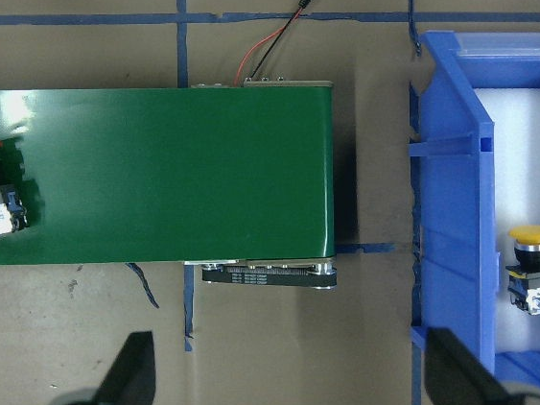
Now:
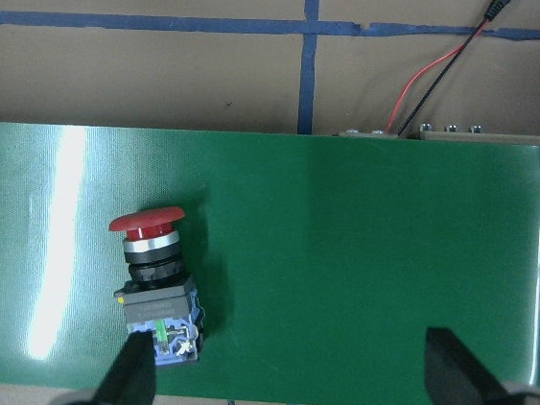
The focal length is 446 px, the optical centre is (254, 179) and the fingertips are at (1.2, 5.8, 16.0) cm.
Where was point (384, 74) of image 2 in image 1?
[234, 47]
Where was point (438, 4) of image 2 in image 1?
out of view
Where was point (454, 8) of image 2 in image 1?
[279, 0]
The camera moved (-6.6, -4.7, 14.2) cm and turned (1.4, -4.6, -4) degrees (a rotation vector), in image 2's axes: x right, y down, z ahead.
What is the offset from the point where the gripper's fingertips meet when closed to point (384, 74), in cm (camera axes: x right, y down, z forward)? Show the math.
In image 1: (234, 47)
Lens distortion: small
Without the rotation = (234, 47) rotated by (-1.4, 4.6, 4) degrees = (279, 59)
Shift in x = 279 - 384 = -105 px
Pixels from centre = 279 - 254 = 25 px
Depth = (focal length × move right - pixels from centre × move ahead) / shift = (446 × (-6.6) - 25 × 14.2) / (-105) = (-2943.6 - 355) / (-105) = -3298.6 / (-105) = 31.4 cm
Right of the camera = (x - centre x) × depth / focal length = (384 - 254) × 31.4 / 446 = 9.2 cm
Down from the camera = (y - centre y) × depth / focal length = (74 - 179) × 31.4 / 446 = -7.4 cm
Offset = (right, down, depth) - fingertips = (9.2, -7.4, 31.4) - (1.2, 5.8, 16.0) = (8.0, -13.2, 15.4) cm
Would closing now pinch that exact spot? no
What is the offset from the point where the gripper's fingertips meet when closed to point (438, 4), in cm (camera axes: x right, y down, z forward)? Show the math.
In image 1: out of view, so can't triangulate
Depth ≈ 31.3 cm
Right of the camera = (x - centre x) × depth / focal length = (438 - 254) × 31.3 / 446 = 12.9 cm
Down from the camera = (y - centre y) × depth / focal length = (4 - 179) × 31.3 / 446 = -12.3 cm
Offset = (right, down, depth) - fingertips = (12.9, -12.3, 31.3) - (1.2, 5.8, 16.0) = (11.7, -18.1, 15.3) cm
Would closing now pinch that exact spot? no
